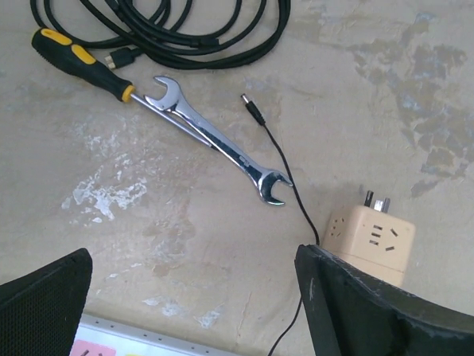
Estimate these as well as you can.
Do you know how far the fingertips are from the screwdriver at <65, 55>? Answer in a sentence. -> The gap from the gripper tips to the screwdriver at <65, 55> is around 25.2 centimetres.
Compute the distance along the gripper's forward axis from the finger tips to the beige adapter at <367, 235>. Answer in a sentence. -> The approach-axis offset between the TCP and the beige adapter at <367, 235> is 7.7 centimetres.
Ignoring left-right and up-down, how far ahead of the fingers along the tool axis is the wrench at <173, 103>? Answer in a sentence. -> The fingertips would come level with the wrench at <173, 103> after a forward move of 20.3 centimetres.
Relative to my gripper, is the beige adapter at <367, 235> on the left or the right? Answer in a sentence. -> The side of the gripper that the beige adapter at <367, 235> is on is the right.
